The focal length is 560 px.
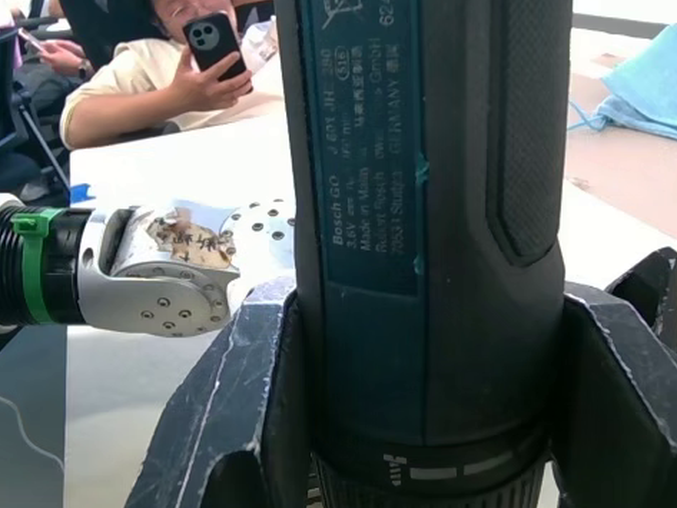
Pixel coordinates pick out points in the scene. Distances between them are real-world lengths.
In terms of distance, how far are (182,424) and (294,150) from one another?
33 mm

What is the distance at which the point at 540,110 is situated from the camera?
0.061 meters

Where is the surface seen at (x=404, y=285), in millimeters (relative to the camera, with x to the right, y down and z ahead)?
(8, 4, 65)

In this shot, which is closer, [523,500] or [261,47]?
[523,500]

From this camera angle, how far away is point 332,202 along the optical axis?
65mm

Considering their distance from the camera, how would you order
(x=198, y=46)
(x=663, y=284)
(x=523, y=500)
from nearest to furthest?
(x=523, y=500), (x=663, y=284), (x=198, y=46)

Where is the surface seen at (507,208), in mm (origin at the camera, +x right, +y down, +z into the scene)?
(19, -5, 62)

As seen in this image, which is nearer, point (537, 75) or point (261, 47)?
point (537, 75)

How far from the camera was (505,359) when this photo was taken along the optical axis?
0.069 m

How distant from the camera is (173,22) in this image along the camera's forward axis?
107.5 cm

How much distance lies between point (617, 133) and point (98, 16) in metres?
1.007

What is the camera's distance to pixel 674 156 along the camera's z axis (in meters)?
0.478

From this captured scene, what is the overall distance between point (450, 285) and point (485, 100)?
2.1 centimetres

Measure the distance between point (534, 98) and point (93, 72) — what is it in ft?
4.008

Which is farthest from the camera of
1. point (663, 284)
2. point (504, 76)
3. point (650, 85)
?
point (650, 85)

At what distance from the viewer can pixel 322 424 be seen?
82mm

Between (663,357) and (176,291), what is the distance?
0.731ft

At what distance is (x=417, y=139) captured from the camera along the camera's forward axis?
0.194 ft

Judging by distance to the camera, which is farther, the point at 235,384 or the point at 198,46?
the point at 198,46

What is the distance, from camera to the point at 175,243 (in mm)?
262

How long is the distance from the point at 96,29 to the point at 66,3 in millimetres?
67

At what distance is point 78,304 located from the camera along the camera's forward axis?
266mm

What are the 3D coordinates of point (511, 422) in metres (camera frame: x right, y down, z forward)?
(0.023, 0.022, 0.074)
